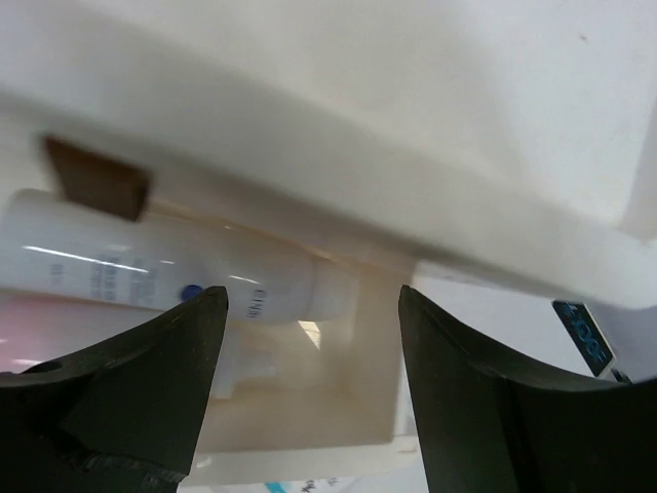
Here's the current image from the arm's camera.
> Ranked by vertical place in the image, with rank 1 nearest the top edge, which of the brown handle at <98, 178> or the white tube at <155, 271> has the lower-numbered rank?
The brown handle
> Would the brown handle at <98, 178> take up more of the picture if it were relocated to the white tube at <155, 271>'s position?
No
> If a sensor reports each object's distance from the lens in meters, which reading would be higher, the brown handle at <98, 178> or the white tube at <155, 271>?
The white tube
